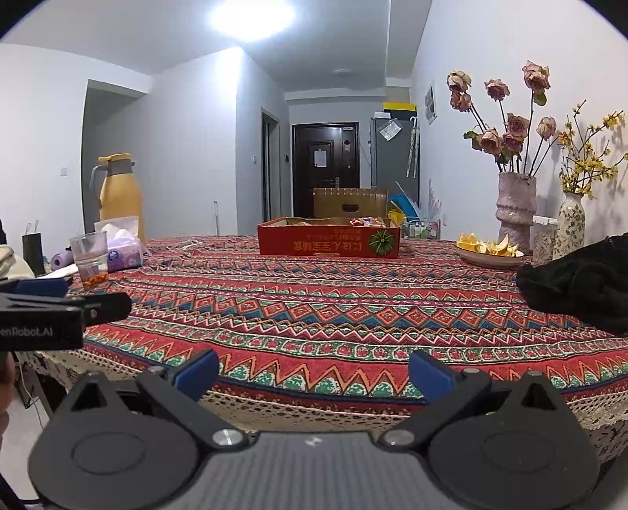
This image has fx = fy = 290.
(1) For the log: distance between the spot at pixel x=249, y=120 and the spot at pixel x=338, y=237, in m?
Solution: 3.075 m
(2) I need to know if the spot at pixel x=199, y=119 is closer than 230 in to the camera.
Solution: yes
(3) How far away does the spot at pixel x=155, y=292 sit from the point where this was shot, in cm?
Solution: 41.9 cm
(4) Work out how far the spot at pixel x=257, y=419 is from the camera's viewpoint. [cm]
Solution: 19.9 cm
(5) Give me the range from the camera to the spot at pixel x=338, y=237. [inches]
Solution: 24.5 in
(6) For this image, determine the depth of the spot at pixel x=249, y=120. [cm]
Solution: 297.1 cm
